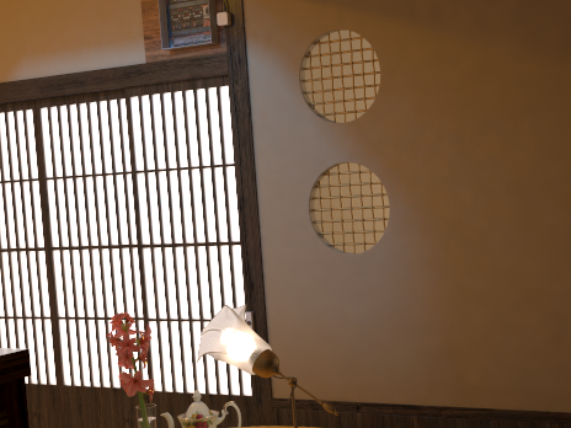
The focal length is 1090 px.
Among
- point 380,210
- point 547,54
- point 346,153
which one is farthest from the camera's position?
point 380,210

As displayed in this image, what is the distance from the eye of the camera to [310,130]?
5035 millimetres

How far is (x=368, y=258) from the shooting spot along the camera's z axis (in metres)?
4.92

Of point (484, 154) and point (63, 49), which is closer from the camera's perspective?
point (484, 154)

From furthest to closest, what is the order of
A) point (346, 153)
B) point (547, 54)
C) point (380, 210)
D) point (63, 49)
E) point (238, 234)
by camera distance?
1. point (238, 234)
2. point (380, 210)
3. point (63, 49)
4. point (346, 153)
5. point (547, 54)

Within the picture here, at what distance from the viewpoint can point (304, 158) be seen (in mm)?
5063

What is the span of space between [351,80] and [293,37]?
3.98 ft

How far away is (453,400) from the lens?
473 centimetres

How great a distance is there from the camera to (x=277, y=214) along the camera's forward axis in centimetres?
517

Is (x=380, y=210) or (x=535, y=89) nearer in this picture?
(x=535, y=89)

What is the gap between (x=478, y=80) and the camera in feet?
15.0

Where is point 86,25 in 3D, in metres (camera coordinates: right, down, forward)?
(-1.01, -0.97, 5.72)

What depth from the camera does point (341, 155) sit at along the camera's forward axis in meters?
4.96

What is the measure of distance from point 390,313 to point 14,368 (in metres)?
1.77

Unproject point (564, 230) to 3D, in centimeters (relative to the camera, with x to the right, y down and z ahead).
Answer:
(114, 7, 441)

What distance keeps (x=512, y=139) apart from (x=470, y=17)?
0.55 meters

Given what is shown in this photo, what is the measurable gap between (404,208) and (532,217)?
597 millimetres

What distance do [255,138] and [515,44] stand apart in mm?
1359

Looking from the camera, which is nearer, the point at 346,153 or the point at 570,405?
the point at 570,405

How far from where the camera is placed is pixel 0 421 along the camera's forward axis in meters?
3.75

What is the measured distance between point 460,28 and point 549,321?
4.23 feet

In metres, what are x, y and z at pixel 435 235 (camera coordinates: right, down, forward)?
(0.65, 0.09, 4.73)

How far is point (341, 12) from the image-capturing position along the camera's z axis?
4.90m
